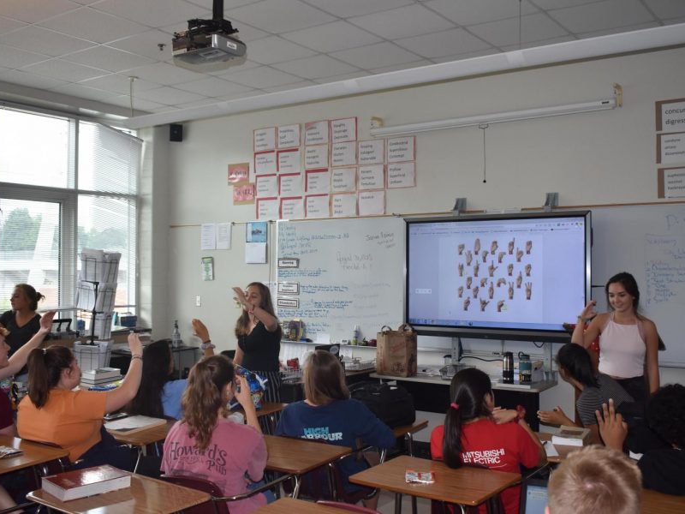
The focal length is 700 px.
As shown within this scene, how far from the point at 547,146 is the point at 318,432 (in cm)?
307

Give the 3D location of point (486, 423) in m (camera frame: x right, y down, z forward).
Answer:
(0.60, 0.69, 2.89)

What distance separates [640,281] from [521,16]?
2.03 metres

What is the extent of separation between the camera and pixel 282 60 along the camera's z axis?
222 inches

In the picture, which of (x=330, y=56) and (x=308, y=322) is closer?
(x=330, y=56)

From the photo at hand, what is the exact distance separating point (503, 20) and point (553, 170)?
1.24m

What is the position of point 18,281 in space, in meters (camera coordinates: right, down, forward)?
(-3.15, 0.24, 6.75)

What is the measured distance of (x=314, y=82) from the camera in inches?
249

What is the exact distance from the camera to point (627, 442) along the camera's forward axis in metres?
2.91

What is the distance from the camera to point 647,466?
2.49 meters

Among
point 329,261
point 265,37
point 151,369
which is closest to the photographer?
point 151,369

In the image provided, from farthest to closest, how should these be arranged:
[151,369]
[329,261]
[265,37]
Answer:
[329,261] > [265,37] > [151,369]

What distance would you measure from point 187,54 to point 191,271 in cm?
402

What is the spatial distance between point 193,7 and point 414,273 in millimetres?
2650

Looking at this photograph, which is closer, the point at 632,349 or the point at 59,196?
the point at 632,349

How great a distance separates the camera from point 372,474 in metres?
2.82

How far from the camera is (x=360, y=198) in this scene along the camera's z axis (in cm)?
627

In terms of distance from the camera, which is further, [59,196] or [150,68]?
[59,196]

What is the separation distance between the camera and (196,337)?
295 inches

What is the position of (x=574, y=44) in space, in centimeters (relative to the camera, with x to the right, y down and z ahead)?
(131, -120, 394)

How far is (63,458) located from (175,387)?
0.78 meters

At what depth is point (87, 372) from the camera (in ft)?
16.0

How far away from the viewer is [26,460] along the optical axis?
9.61 ft
